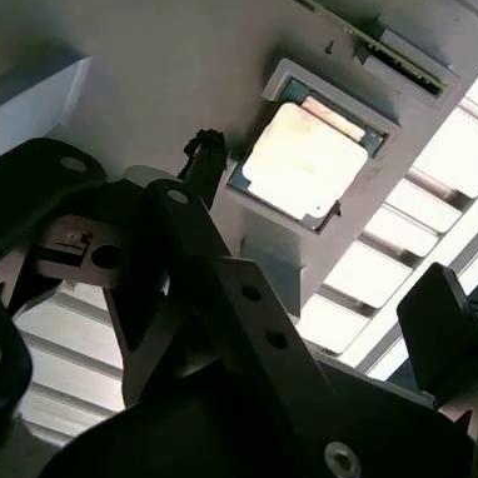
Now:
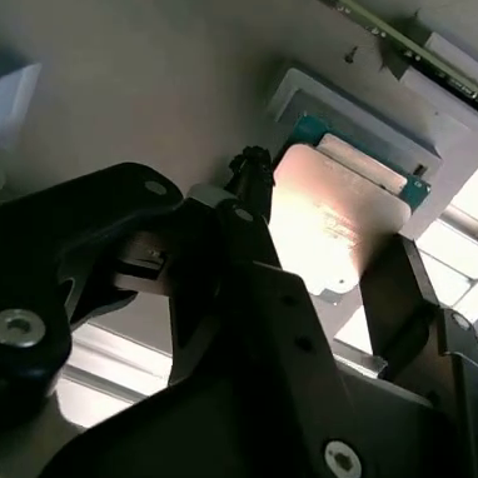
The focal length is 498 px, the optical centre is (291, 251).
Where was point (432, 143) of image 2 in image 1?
[396, 116]
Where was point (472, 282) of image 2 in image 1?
[439, 235]
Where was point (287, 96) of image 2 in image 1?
[279, 80]
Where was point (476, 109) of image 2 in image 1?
[422, 87]
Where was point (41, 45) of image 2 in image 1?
[89, 45]
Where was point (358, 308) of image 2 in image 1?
[343, 259]
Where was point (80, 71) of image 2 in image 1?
[119, 65]
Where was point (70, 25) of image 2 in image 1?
[112, 29]
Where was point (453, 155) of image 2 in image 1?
[413, 127]
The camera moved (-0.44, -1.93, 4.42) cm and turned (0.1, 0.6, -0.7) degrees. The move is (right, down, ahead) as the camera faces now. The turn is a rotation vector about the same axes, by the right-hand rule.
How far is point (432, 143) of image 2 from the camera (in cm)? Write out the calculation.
Same point in image 1: (396, 116)
Lens distortion: small
Without the rotation = (396, 116) rotated by (-0.1, -0.6, 0.7) degrees = (392, 118)
Shift in x = 392 - 432 = -40 px
Pixels from centre = 392 - 291 = 101 px
Depth = (focal length × move right - pixels from centre × move ahead) / shift = (498 × (-0.44) - 101 × 4.42) / (-40) = (-219.12 - 446.42) / (-40) = -665.54 / (-40) = 16.6 cm
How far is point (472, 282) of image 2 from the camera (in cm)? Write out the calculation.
Same point in image 1: (439, 235)
Lens distortion: small
Without the rotation = (439, 235) rotated by (-0.1, -0.6, 0.7) degrees = (434, 238)
Shift in y = 238 - 282 = -44 px
Pixels from centre = 238 - 251 = -13 px
Depth = (focal length × move down - pixels from centre × move ahead) / shift = (498 × (-1.93) - (-13) × 4.42) / (-44) = (-961.14 - (-57.46)) / (-44) = -903.68 / (-44) = 20.5 cm
